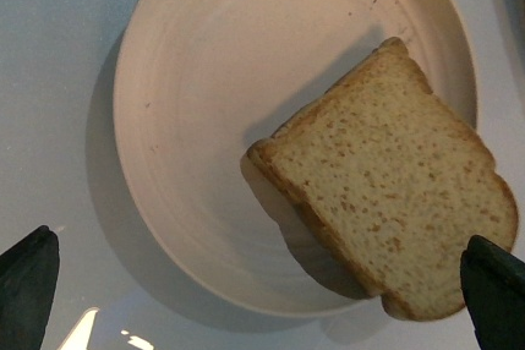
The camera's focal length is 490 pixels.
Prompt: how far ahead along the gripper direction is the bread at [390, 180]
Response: 5.5 in.

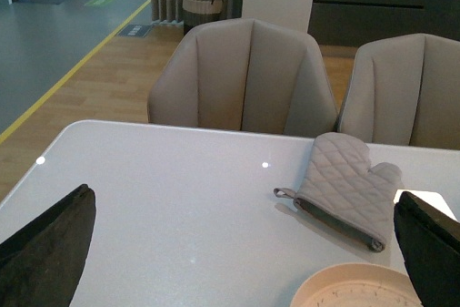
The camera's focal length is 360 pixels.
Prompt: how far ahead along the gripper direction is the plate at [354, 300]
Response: 7.6 in.

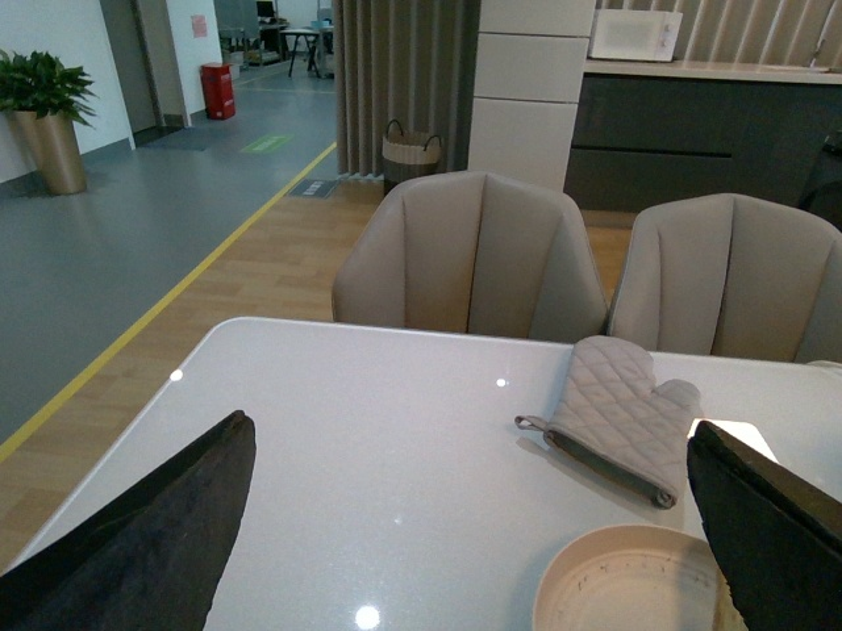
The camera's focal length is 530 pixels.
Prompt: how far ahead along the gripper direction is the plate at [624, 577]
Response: 7.5 in.

